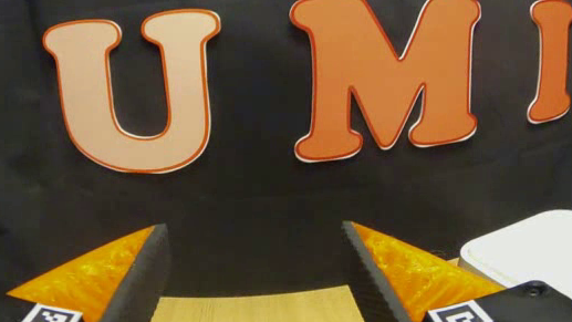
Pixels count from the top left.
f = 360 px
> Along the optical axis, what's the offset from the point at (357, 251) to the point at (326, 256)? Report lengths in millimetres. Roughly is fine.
493 millimetres
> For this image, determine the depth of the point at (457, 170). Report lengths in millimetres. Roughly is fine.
592 millimetres
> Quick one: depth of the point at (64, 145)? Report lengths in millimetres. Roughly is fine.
499 millimetres
